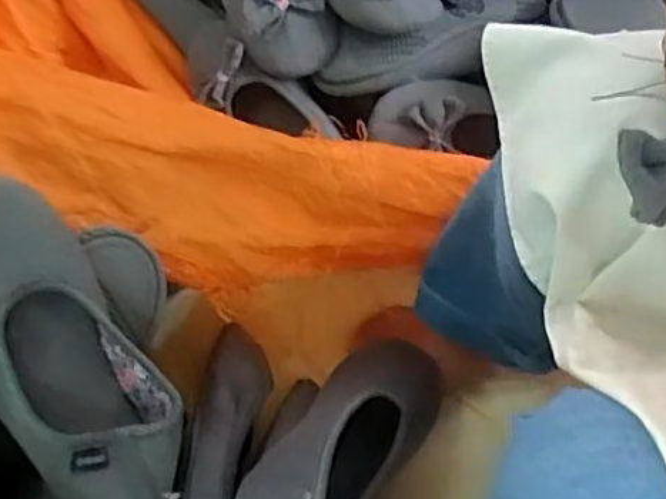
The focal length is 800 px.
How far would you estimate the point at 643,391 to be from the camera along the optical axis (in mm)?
326

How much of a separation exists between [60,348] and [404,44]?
408 millimetres

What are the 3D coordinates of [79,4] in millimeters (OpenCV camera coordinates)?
(-268, -258, 815)

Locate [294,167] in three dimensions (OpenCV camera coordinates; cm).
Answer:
(-3.1, -6.6, 62.8)

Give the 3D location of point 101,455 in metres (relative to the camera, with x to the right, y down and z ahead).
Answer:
(-0.145, 0.128, 0.516)

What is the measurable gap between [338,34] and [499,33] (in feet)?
1.129

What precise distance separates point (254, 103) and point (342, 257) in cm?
21.6

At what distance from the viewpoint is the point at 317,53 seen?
29.20 inches

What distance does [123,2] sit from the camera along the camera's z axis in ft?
2.666

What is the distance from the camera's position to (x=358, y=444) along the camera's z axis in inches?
24.46

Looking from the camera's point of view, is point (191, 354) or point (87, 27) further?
point (87, 27)

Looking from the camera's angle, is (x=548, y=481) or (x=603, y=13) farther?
(x=603, y=13)

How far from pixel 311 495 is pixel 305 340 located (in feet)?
0.797

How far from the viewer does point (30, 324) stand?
0.531 m

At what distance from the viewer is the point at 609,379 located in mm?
343

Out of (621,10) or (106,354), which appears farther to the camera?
(621,10)

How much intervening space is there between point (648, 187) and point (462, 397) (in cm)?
47.9

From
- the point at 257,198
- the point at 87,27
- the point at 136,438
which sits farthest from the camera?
the point at 87,27

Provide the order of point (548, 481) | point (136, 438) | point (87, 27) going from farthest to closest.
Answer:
point (87, 27) → point (136, 438) → point (548, 481)

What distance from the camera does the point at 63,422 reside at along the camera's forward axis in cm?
52.7

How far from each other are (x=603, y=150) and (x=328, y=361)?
0.468 meters

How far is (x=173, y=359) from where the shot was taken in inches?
28.92

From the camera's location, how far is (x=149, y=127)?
652 millimetres
